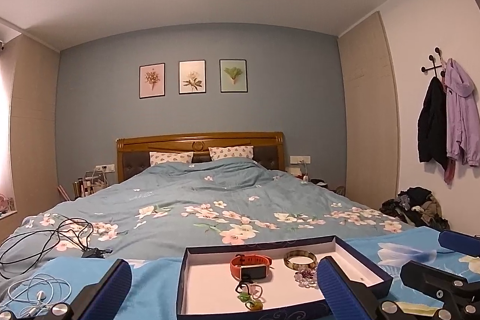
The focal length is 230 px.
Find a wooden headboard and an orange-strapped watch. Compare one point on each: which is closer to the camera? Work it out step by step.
Wooden headboard: pixel (132, 151), depth ≈ 230.3 cm
Orange-strapped watch: pixel (247, 268), depth ≈ 34.2 cm
Compare the depths: 34.2 < 230.3
Closer: orange-strapped watch
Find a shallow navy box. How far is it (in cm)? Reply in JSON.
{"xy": [207, 305], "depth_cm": 28.8}
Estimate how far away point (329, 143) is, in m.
2.507
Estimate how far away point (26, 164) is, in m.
1.774
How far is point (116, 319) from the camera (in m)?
0.241
